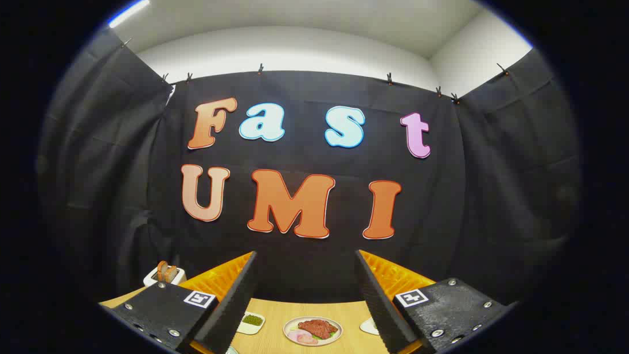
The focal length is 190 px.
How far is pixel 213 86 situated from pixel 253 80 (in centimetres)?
26.9

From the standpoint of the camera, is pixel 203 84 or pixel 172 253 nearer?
pixel 172 253

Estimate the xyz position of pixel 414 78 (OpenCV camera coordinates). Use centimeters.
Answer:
(79.9, -88.2, 113.1)

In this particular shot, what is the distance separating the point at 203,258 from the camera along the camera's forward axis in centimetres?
79.0

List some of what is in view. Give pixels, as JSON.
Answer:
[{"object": "small white dish", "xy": [368, 326]}]

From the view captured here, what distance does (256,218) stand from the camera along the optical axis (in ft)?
2.624

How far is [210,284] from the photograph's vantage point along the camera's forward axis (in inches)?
3.20

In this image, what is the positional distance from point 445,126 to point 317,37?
124.3 cm

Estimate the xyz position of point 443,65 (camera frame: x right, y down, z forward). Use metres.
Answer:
(1.167, -1.132, 1.068)

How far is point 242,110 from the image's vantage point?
87.9 cm

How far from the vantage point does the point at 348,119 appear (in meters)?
0.858

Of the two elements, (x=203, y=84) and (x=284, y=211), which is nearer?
(x=284, y=211)

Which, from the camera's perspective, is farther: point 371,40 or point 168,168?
point 371,40

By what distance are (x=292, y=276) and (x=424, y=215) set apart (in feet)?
2.372

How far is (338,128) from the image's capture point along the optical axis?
0.850 metres

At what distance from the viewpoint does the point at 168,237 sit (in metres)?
0.802

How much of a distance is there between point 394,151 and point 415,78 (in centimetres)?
90.4

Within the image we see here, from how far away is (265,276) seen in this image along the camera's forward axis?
0.767 metres
